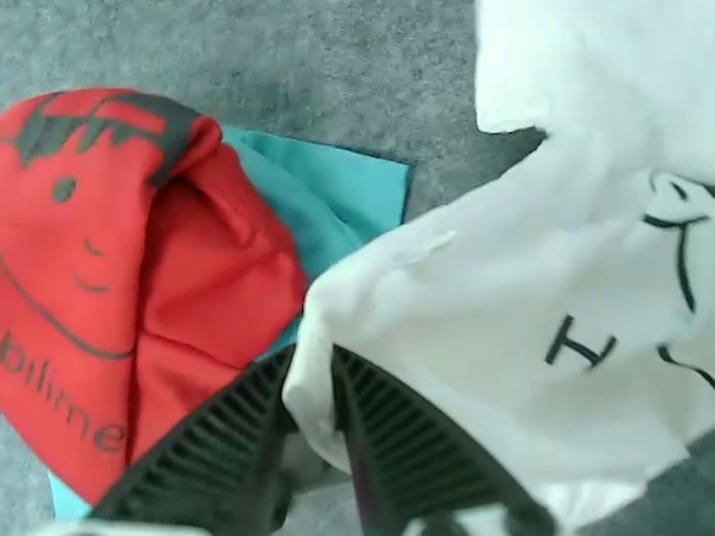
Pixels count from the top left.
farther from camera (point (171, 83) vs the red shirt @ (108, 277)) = Point (171, 83).
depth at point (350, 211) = 28.1 centimetres.
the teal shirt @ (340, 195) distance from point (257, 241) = 7.2 centimetres.
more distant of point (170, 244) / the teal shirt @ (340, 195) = The teal shirt @ (340, 195).
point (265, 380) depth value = 11.6 centimetres.
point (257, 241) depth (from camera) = 22.4 centimetres.
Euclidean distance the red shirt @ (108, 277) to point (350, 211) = 12.4 centimetres.
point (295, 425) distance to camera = 12.0 centimetres.
